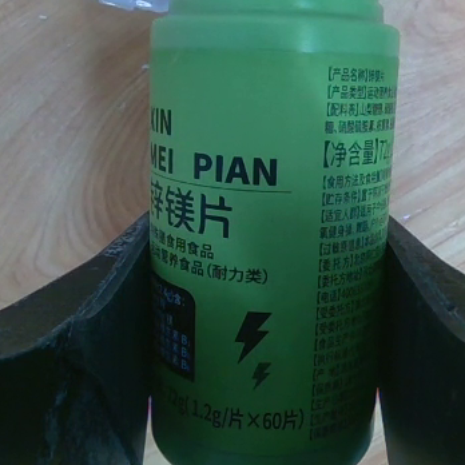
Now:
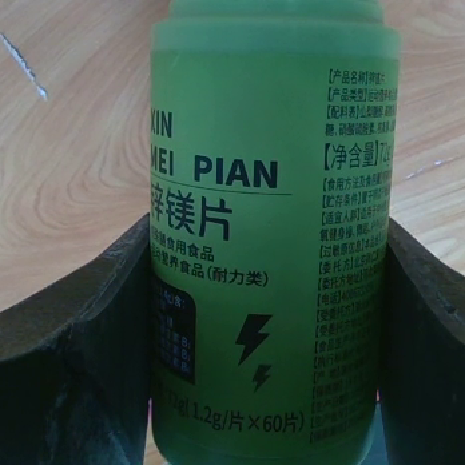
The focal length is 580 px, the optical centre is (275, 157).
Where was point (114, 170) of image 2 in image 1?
[52, 253]
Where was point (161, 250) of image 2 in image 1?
on the gripper
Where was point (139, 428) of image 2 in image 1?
on the gripper
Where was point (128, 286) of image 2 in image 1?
on the gripper
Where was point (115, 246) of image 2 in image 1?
on the gripper
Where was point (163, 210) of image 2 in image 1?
on the gripper
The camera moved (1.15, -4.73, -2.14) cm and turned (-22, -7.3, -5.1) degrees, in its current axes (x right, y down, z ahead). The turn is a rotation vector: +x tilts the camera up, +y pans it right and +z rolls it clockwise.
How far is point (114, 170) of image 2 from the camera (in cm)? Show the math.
Match in image 1: (52, 253)
Lens distortion: small
With the camera's turn undone = (52, 253) rotated by (22, 7.3, 5.1) degrees = (134, 11)
Shift in y = 11 − 170 = -159 px
Pixels from centre = 11 − 157 = -146 px
Depth = (focal length × move down − pixels from centre × move ahead) / shift = (580 × (-4.73) − (-146) × (-2.14)) / (-159) = (-2743.4 − 312.44) / (-159) = -3055.84 / (-159) = 19.2 cm
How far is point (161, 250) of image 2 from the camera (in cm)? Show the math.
Match in image 1: it moves with the camera, so can't triangulate
Estimated depth ≈ 10.9 cm
